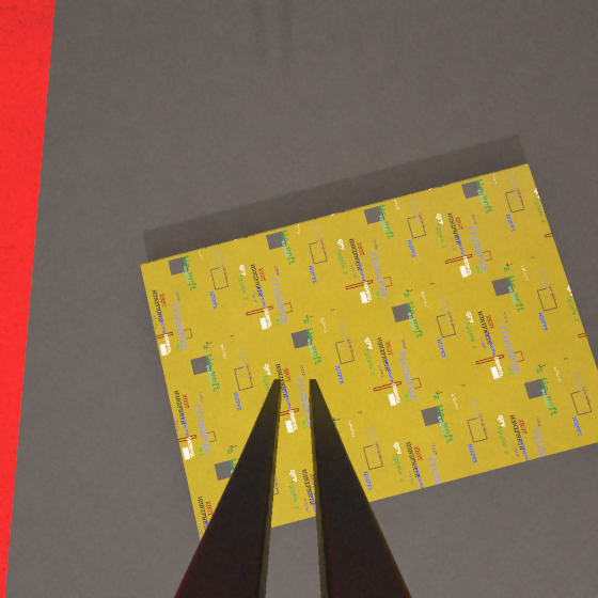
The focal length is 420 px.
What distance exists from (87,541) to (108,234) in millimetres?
187

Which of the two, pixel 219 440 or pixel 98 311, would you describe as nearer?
pixel 219 440

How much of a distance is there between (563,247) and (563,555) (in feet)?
0.596

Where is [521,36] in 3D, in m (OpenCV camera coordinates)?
(0.147, -0.173, 0.274)

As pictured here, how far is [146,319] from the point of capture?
0.260 meters

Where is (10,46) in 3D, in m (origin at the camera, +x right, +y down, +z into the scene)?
(-0.198, -0.173, 0.285)

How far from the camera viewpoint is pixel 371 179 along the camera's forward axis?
266 millimetres

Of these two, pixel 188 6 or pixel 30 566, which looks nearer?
pixel 30 566

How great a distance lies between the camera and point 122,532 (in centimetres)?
24.7

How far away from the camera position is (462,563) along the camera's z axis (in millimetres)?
240

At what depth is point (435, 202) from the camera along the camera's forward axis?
0.250m

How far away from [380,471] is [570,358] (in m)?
0.127

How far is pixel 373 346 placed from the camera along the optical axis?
0.793 feet

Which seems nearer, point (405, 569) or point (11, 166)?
point (405, 569)

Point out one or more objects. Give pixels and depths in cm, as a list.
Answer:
- book (386,339): 24.2 cm

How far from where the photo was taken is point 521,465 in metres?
0.245

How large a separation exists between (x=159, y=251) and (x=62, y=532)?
178 mm

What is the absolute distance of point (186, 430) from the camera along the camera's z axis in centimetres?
23.9
